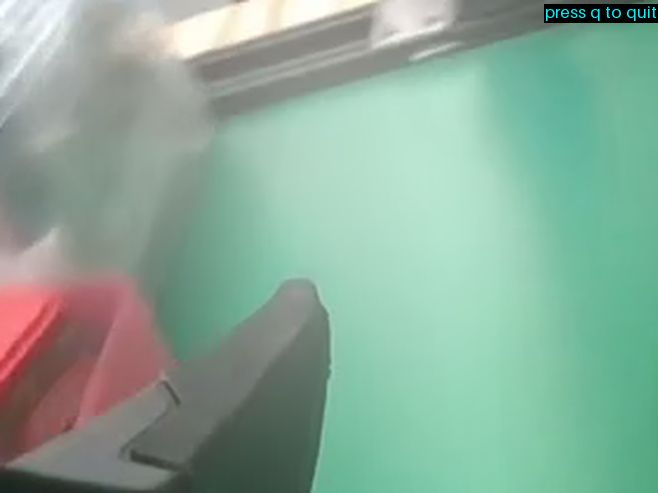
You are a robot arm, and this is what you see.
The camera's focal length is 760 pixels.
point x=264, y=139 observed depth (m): 0.524
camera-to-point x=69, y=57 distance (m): 0.388
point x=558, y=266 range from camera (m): 0.346
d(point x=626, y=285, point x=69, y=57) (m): 0.288
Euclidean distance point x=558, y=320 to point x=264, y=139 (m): 0.267
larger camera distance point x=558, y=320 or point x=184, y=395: point x=558, y=320
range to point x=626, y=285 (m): 0.323
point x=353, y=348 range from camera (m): 0.363
